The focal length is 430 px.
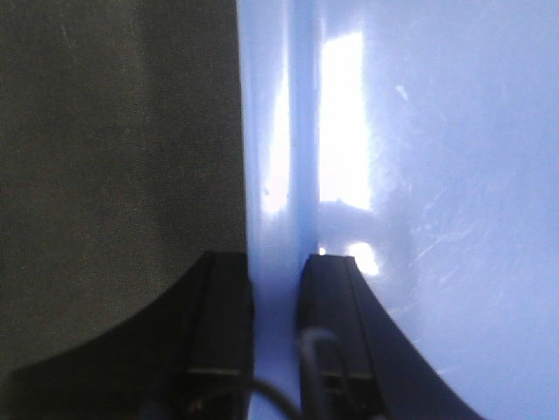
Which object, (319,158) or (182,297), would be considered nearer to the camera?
(182,297)

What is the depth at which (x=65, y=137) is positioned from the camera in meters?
0.253

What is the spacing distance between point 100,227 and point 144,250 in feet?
0.098

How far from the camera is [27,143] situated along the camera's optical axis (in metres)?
0.254

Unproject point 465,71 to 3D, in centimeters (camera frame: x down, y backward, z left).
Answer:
(-3.9, -14.4, -6.5)

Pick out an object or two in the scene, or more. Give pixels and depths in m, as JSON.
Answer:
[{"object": "blue tray", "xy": [436, 174], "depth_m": 0.151}]

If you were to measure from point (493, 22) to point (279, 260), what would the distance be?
0.105 m

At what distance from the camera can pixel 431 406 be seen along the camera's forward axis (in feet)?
0.203

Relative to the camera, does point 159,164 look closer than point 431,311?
No

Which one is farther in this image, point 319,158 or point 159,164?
point 159,164

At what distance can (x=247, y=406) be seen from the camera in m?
0.091

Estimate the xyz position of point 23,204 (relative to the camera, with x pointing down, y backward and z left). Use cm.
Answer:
(0.8, -25.7, 14.5)

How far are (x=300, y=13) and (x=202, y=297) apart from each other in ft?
0.320

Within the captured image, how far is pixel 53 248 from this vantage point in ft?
0.850

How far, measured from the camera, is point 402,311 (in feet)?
0.536

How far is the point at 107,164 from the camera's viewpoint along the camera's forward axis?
0.834ft

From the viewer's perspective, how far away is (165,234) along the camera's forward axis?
252 millimetres

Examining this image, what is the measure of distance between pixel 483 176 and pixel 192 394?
0.401 ft
